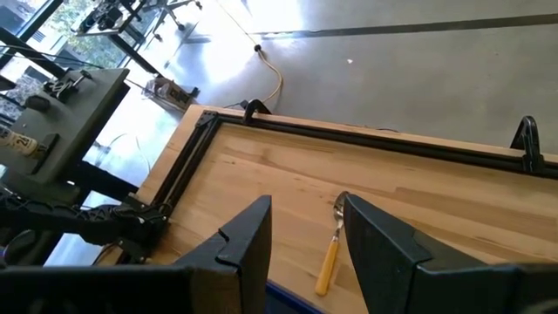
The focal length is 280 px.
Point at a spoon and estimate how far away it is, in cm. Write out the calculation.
Location: (323, 283)
Edge pixels: (320, 296), (343, 191)
Size in the image = sqrt((343 - 320)^2 + (296 - 191)^2) = 107 px
Actual size: about 19.3 cm
Depth = focal length * actual size / size in the image = 280 * 19.3 / 107 = 50.5 cm
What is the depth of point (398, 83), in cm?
166.7
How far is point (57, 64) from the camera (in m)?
1.219
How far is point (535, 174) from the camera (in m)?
0.441
